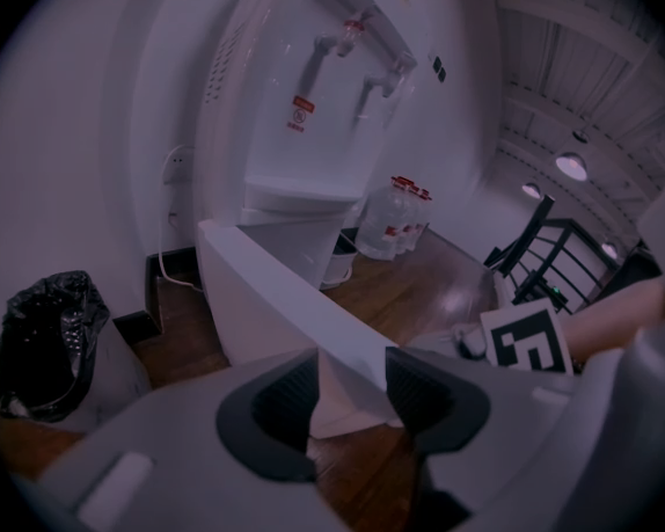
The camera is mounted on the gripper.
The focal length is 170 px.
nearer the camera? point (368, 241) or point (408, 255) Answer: point (368, 241)
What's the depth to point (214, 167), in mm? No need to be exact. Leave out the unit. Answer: 153
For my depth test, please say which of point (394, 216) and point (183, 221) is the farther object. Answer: point (394, 216)
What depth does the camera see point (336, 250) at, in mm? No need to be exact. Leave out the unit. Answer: 739
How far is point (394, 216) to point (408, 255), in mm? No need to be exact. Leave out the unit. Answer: 483
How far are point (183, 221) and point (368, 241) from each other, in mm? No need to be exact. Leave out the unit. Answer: 889
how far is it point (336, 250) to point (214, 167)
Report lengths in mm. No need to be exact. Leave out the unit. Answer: 606
